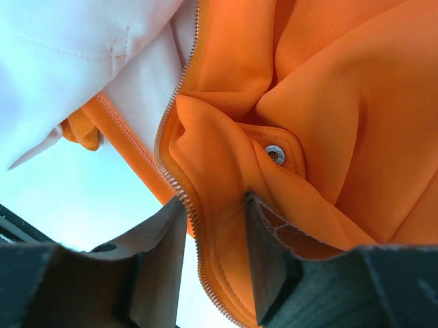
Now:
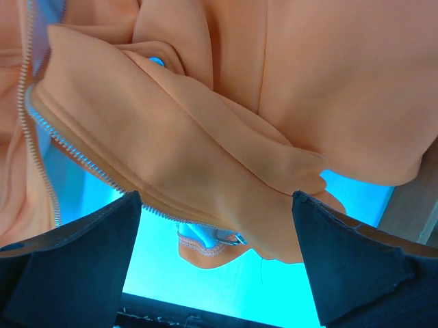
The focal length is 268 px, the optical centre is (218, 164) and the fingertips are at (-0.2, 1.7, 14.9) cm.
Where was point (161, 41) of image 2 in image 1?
[290, 132]
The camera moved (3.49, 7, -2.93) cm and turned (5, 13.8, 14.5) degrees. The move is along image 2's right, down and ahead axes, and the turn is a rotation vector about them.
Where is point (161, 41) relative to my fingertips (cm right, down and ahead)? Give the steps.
In image 1: (290, 132)
Lens distortion: small
With the camera's turn undone = (290, 132) rotated by (-5, -13.8, -14.5) degrees = (217, 148)
Disparity in y = 148 - 41 = 107 px
Pixels from centre = 148 - 164 = -16 px
Depth = (focal length * move down - pixels from centre * move ahead) / disparity = (268 * 7 - (-16) * (-2.93)) / 107 = (1876 - 46.88) / 107 = 1829.12 / 107 = 17.1 cm
Right of the camera: about -3.7 cm
Down from the camera: about -8.0 cm
Offset = (right, down, depth) - fingertips = (-3.7, -8.0, 17.1) - (-0.2, 1.7, 14.9) = (-3.5, -9.7, 2.2) cm
Between the fingers? no
